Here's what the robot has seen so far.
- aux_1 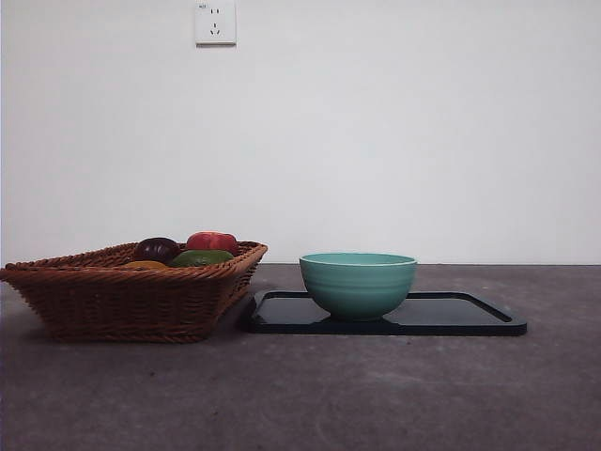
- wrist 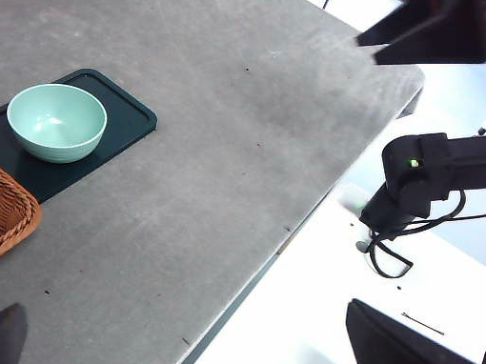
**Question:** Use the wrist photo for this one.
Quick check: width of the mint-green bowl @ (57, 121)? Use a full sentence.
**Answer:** The width of the mint-green bowl @ (57, 121) is 120 millimetres.

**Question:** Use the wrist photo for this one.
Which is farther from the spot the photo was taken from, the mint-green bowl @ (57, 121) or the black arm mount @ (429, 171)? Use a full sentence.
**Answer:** From the camera's viewpoint, the farther of the mint-green bowl @ (57, 121) and the black arm mount @ (429, 171) is the mint-green bowl.

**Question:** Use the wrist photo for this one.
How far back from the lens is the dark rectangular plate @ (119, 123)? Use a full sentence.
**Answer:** The camera's distance to the dark rectangular plate @ (119, 123) comes out to 647 millimetres.

